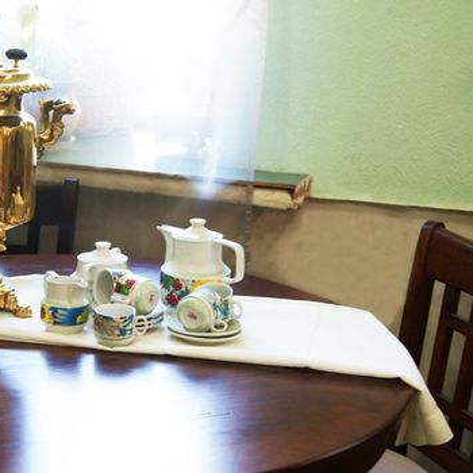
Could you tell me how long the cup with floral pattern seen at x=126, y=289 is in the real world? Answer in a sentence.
I make the cup with floral pattern seen at x=126, y=289 about 0.4 ft.

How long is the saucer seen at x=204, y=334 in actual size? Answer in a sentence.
It comes to about 0.4 ft.

